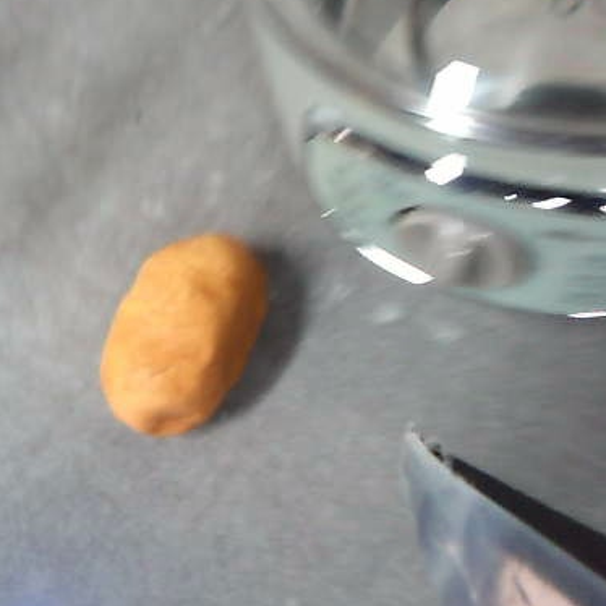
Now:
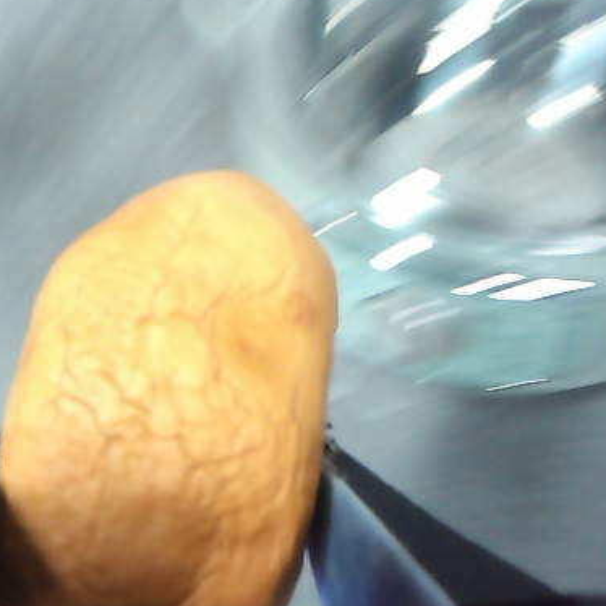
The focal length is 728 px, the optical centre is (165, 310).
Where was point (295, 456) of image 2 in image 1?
moved
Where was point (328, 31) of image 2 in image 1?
out of view
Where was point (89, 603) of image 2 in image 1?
moved
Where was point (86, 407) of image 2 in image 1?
moved
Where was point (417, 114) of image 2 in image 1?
out of view
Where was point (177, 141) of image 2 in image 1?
[222, 19]
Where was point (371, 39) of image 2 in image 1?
out of view
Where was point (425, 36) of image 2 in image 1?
out of view
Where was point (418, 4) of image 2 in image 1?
out of view
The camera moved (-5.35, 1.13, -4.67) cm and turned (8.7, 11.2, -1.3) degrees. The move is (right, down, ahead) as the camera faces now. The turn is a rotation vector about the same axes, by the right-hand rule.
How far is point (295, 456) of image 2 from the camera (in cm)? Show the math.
Same point in image 1: it moved, so can't triangulate
Depth by eye ≈ 10.0 cm
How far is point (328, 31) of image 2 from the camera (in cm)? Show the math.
Same point in image 1: out of view, so can't triangulate
Depth by eye ≈ 36.4 cm
